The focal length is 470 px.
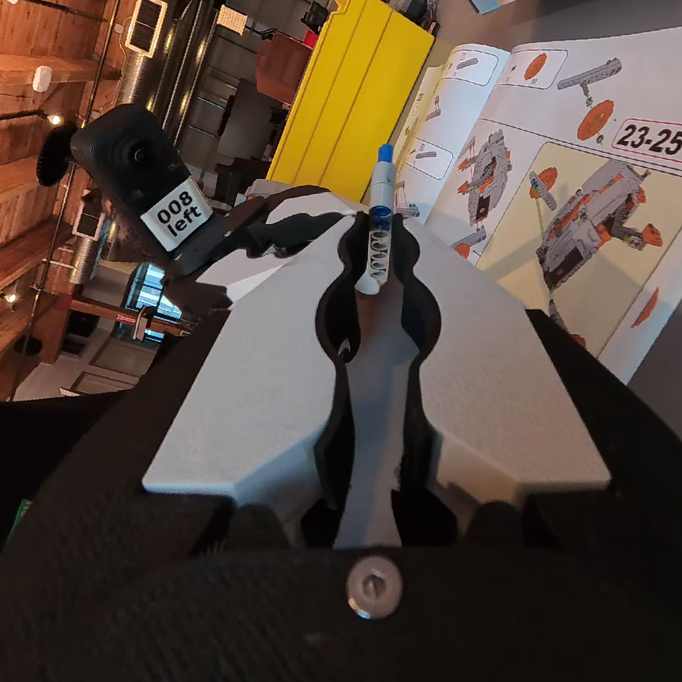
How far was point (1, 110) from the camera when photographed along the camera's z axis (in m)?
4.752

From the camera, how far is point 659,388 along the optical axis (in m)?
0.118

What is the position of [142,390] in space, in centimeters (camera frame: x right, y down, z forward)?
(-3.2, 0.7, 8.4)

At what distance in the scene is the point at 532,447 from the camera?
70 mm

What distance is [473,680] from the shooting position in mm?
49

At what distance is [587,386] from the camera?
77 mm

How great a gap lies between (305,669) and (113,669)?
1.8 centimetres

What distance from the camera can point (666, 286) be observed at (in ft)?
0.392

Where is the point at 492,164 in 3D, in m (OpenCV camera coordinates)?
(0.076, -0.089, 0.216)

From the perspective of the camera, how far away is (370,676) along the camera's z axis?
0.050m

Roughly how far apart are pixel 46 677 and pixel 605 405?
0.075 metres

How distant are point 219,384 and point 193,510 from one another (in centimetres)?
2.1

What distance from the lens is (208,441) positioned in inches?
2.97

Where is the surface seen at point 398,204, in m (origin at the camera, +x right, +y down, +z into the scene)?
(0.041, -0.095, 0.307)

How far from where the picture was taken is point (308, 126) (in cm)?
44.8
